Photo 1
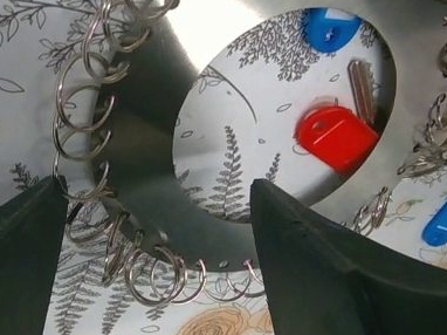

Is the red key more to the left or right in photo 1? right
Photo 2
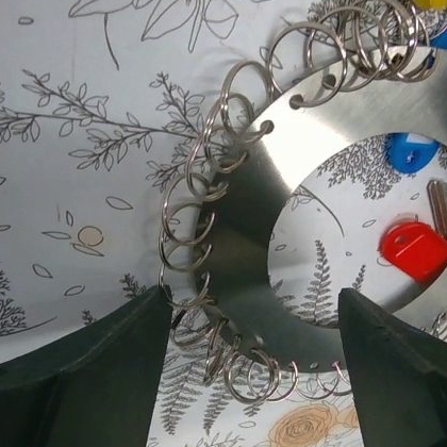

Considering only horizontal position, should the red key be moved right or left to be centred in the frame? left
